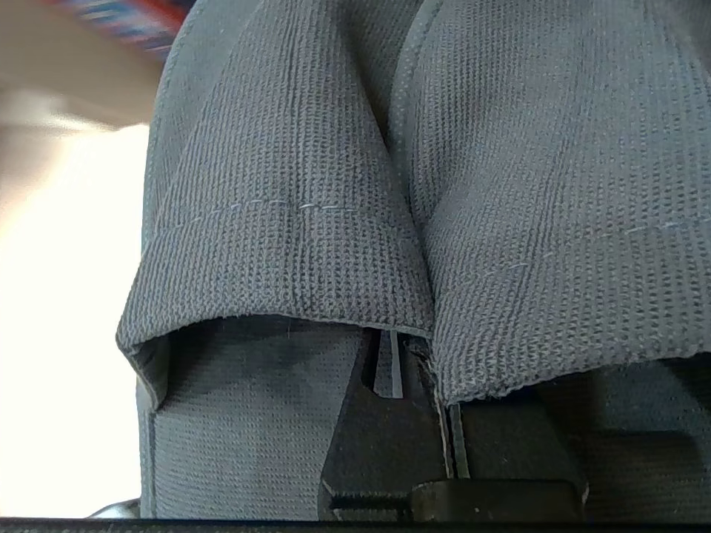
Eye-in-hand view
Operator: I'd like the distance from the camera to pixel x=66, y=64. [cm] Leave out the unit.
Robot: 63.3
Operator: I'd like the distance from the camera to pixel x=115, y=219. [cm] Leave out the unit.
Robot: 94.8
Operator: I'd like the distance from the camera to pixel x=142, y=81. [cm] Leave out the unit.
Robot: 71.1
Operator: I'd like the distance from the camera to pixel x=117, y=21. [cm] Leave out the unit.
Robot: 64.4
Operator: I'd like the distance from the camera to pixel x=55, y=384. [cm] Leave out the unit.
Robot: 107.7
Operator: I'd like the distance from the camera to pixel x=47, y=25. [cm] Leave out the unit.
Robot: 60.7
Operator: I'd like to know the distance between pixel x=55, y=384 and pixel x=53, y=226. [cm] Leave out the unit.
Robot: 34.8
Operator: Estimate, in the real 3D scene, the distance from pixel x=47, y=25 to pixel x=117, y=21. [cm] Leave out the unit.
Robot: 8.0
